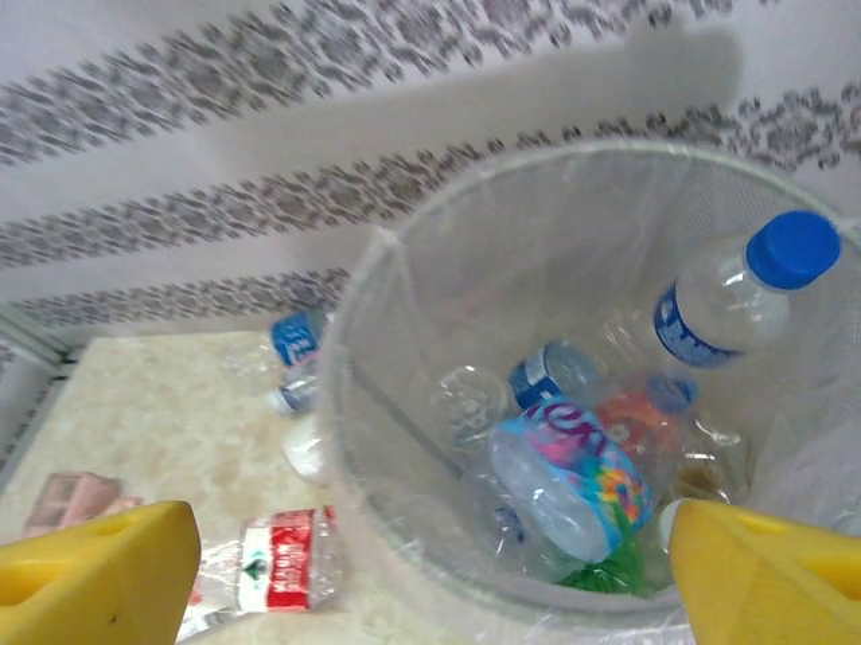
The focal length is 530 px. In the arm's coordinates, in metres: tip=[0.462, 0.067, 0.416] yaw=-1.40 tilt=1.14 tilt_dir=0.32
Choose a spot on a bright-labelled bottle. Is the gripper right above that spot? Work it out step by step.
Bright-labelled bottle: at (724, 309)
Where the gripper would land: (540, 631)
Error right in the image ≈ 0.107 m
Error up in the image ≈ 0.140 m
Image right, in the arm's axes = (cos(yaw), sin(yaw)) = (cos(-1.40), sin(-1.40)) = (0.170, -0.985)
Image up, in the arm's axes = (-sin(yaw), cos(yaw)) = (0.985, 0.170)
Move = error right * image right + error up * image up = 0.107 * (0.170, -0.985) + 0.140 * (0.985, 0.170) = (0.156, -0.082) m
New position = tip + move = (0.462, 0.067) + (0.156, -0.082) = (0.618, -0.015) m
Distance to move = sqrt(0.156^2 + (-0.082)^2) = 0.176 m
Lined up (within 0.02 m)? 0.176 >= 0.02, so no
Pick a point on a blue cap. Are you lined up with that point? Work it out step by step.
Blue cap: at (797, 247)
Where the gripper would land: (540, 631)
Error right in the image ≈ 0.132 m
Error up in the image ≈ 0.137 m
Image right, in the arm's axes = (cos(yaw), sin(yaw)) = (cos(-1.40), sin(-1.40)) = (0.170, -0.985)
Image up, in the arm's axes = (-sin(yaw), cos(yaw)) = (0.985, 0.170)
Move = error right * image right + error up * image up = 0.132 * (0.170, -0.985) + 0.137 * (0.985, 0.170) = (0.157, -0.107) m
New position = tip + move = (0.462, 0.067) + (0.157, -0.107) = (0.619, -0.040) m
Distance to move = sqrt(0.157^2 + (-0.107)^2) = 0.190 m
Lined up (within 0.02 m)? 0.190 >= 0.02, so no
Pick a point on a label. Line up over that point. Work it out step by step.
Label: at (680, 341)
Where the gripper would land: (540, 631)
Error right in the image ≈ 0.089 m
Error up in the image ≈ 0.146 m
Image right, in the arm's axes = (cos(yaw), sin(yaw)) = (cos(-1.40), sin(-1.40)) = (0.170, -0.985)
Image up, in the arm's axes = (-sin(yaw), cos(yaw)) = (0.985, 0.170)
Move = error right * image right + error up * image up = 0.089 * (0.170, -0.985) + 0.146 * (0.985, 0.170) = (0.159, -0.063) m
New position = tip + move = (0.462, 0.067) + (0.159, -0.063) = (0.621, 0.004) m
Distance to move = sqrt(0.159^2 + (-0.063)^2) = 0.171 m
Already lined up (within 0.02 m)? 0.171 >= 0.02, so no
